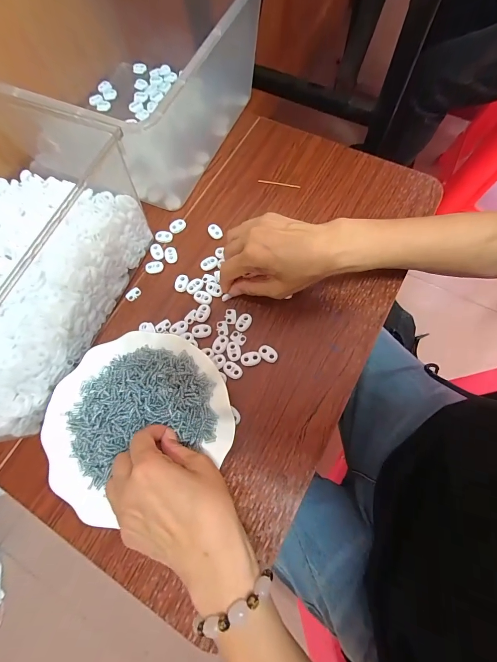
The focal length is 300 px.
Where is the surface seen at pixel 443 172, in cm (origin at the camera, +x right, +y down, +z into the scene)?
(70.6, -57.4, 109.2)

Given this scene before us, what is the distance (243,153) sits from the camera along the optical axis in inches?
17.22

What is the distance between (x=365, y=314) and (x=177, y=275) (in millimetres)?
232

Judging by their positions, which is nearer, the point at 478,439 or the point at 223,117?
the point at 478,439

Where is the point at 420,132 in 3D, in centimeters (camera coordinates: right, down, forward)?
(39.2, -45.2, 68.7)

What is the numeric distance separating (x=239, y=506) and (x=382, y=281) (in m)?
0.295

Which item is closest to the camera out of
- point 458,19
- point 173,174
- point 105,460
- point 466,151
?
point 105,460

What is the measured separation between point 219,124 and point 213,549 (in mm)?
523

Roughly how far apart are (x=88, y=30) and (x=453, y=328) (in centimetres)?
98.4

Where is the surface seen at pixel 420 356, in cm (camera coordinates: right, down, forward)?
(47.9, 7.0, 84.1)

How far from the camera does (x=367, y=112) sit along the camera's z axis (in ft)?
1.638

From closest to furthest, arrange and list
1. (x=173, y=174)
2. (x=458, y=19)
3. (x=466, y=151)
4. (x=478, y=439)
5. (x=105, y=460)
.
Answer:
1. (x=105, y=460)
2. (x=478, y=439)
3. (x=173, y=174)
4. (x=458, y=19)
5. (x=466, y=151)

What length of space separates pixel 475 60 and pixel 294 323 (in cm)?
66.7

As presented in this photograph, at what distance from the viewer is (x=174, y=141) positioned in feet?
1.441

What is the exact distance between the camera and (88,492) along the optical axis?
0.290 meters

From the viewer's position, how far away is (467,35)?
575 millimetres

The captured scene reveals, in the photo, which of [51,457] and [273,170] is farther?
[273,170]

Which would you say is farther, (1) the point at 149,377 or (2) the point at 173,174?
(2) the point at 173,174

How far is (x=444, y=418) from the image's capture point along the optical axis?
1.213 ft

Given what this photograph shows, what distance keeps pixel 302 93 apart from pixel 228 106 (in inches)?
6.02

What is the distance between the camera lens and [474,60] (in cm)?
57.3

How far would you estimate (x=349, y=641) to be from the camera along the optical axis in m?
0.320

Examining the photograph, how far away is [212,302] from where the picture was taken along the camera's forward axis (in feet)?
1.200
